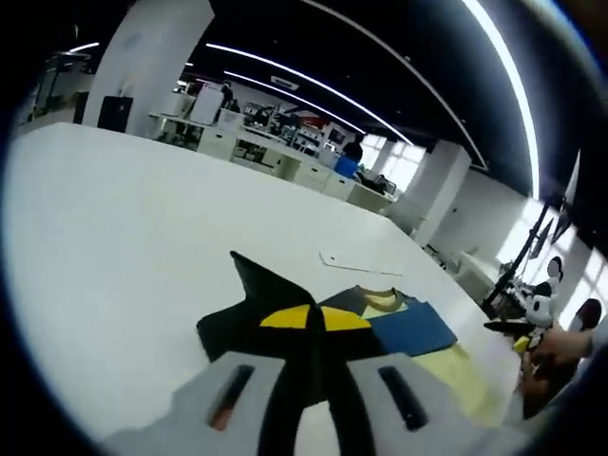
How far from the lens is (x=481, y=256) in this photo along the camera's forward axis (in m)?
3.30

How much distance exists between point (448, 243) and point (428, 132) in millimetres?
2796

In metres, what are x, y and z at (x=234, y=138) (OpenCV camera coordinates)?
(-0.831, -0.899, 1.873)

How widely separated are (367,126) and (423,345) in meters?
7.02

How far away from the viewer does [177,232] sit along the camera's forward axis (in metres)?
0.33

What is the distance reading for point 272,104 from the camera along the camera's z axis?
5.45m

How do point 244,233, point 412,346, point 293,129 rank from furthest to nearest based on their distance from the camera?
point 293,129
point 244,233
point 412,346

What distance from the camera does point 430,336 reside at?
1.036 feet

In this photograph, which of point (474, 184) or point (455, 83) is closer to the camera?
point (455, 83)

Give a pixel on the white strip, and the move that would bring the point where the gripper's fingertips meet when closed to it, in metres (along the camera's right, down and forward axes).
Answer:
[356,266], offset (0.113, 0.058, 0.359)

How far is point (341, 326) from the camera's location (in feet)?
0.30

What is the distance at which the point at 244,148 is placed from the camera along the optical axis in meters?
4.42

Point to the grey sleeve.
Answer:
(249,294)

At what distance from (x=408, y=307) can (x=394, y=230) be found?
26.37 inches

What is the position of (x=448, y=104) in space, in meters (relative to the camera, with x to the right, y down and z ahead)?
(2.325, -2.013, 2.368)

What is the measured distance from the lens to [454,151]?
331.9 centimetres

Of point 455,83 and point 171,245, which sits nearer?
point 171,245

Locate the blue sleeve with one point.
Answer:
[413,328]

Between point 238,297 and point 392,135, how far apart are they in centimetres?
694.8

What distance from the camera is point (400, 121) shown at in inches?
173.55
